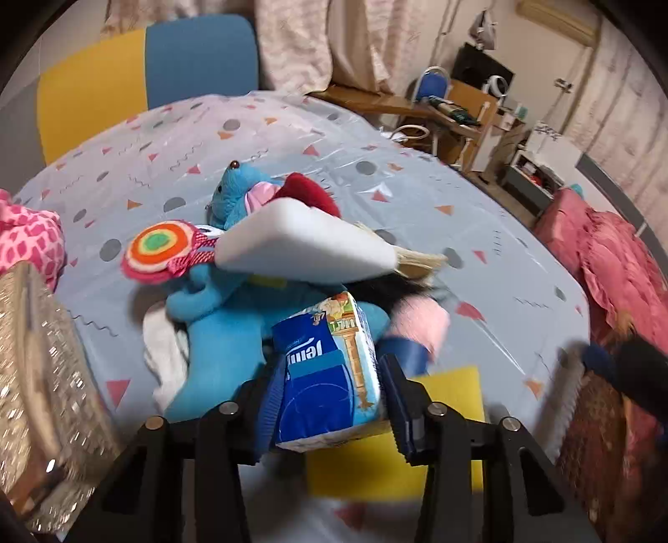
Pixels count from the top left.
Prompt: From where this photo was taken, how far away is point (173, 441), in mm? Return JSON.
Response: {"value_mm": 60}

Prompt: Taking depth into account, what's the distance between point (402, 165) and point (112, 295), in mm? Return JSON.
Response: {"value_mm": 487}

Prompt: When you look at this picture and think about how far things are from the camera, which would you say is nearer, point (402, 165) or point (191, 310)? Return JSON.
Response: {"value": "point (191, 310)"}

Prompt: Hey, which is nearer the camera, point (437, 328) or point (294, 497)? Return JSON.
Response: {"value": "point (294, 497)"}

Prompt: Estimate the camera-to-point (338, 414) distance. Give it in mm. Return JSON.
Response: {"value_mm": 90}

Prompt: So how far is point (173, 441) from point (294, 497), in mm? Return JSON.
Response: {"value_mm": 116}

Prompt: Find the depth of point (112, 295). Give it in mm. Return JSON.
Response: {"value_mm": 186}

